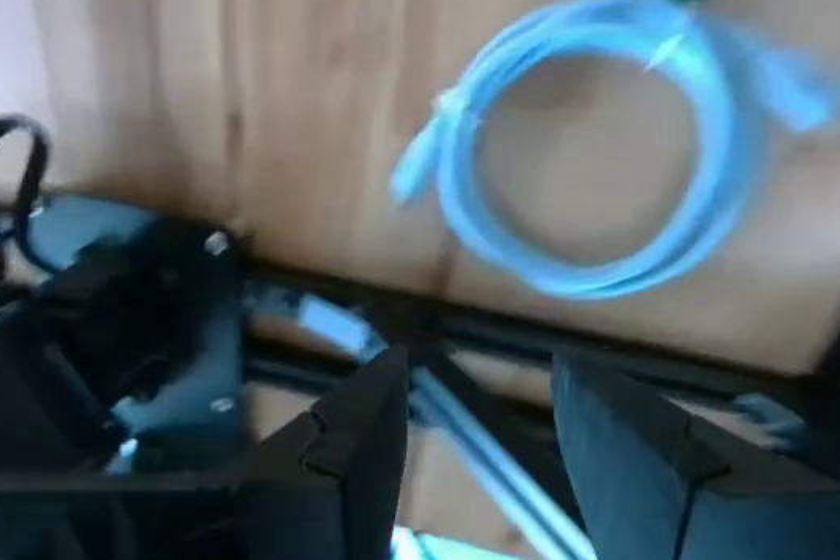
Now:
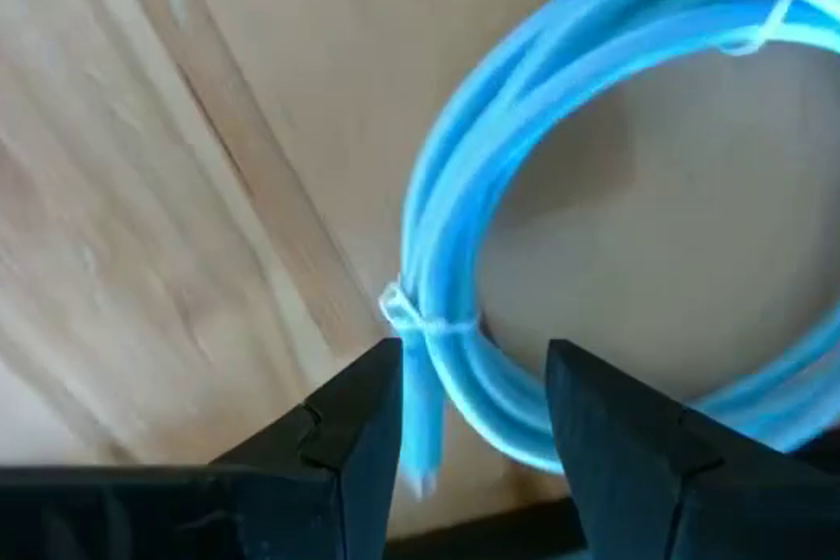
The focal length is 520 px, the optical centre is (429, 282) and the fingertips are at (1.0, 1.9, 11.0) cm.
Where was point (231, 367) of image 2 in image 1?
[334, 100]
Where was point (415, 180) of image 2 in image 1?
[492, 41]
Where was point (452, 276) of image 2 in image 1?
[482, 94]
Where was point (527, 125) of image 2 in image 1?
[543, 44]
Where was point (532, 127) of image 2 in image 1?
[545, 46]
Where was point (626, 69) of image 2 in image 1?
[598, 47]
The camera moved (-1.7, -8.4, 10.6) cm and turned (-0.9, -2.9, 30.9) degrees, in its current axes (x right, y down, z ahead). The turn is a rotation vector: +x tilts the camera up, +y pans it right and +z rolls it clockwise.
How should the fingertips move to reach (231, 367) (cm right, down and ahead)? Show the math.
Same point in image 1: (334, 100)
Lens distortion: small
Without the rotation = (334, 100) rotated by (0.9, 2.9, -30.9) degrees = (278, 161)
Disparity in y = 161 − 367 = -206 px
Pixels from centre = 161 − 282 = -121 px
Depth = (focal length × move down − pixels from centre × move ahead) ÷ disparity = (520 × (-8.4) − (-121) × 10.6) ÷ (-206) = (-4368 − (-1282.6)) ÷ (-206) = -3085.4 ÷ (-206) = 15.0 cm
Right of the camera = (x − centre x) × depth ÷ focal length = (231 − 429) × 15.0 ÷ 520 = -5.7 cm
Down from the camera = (y − centre y) × depth ÷ focal length = (367 − 282) × 15.0 ÷ 520 = 2.5 cm
Offset = (right, down, depth) − fingertips = (-5.7, 2.5, 15.0) − (1.0, 1.9, 11.0) = (-6.7, 0.6, 4.0) cm
Between the fingers? no
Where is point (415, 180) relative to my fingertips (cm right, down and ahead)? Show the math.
Same point in image 1: (492, 41)
Lens distortion: small
Without the rotation = (492, 41) rotated by (0.9, 2.9, -30.9) degrees = (382, 26)
Disparity in y = 26 − 180 = -154 px
Pixels from centre = 26 − 282 = -256 px
Depth = (focal length × move down − pixels from centre × move ahead) ÷ disparity = (520 × (-8.4) − (-256) × 10.6) ÷ (-154) = (-4368 − (-2713.6)) ÷ (-154) = -1654.4 ÷ (-154) = 10.7 cm
Right of the camera = (x − centre x) × depth ÷ focal length = (415 − 429) × 10.7 ÷ 520 = -0.3 cm
Down from the camera = (y − centre y) × depth ÷ focal length = (180 − 282) × 10.7 ÷ 520 = -2.1 cm
Offset = (right, down, depth) − fingertips = (-0.3, -2.1, 10.7) − (1.0, 1.9, 11.0) = (-1.3, -4.0, -0.3) cm
Between the fingers? no
